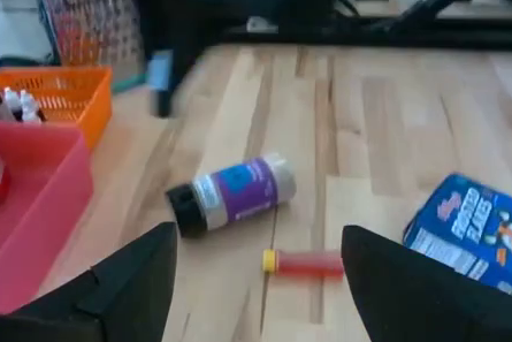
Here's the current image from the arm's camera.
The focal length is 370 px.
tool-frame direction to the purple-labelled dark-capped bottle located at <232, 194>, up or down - down
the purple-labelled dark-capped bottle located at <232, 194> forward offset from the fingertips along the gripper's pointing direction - 19 centimetres
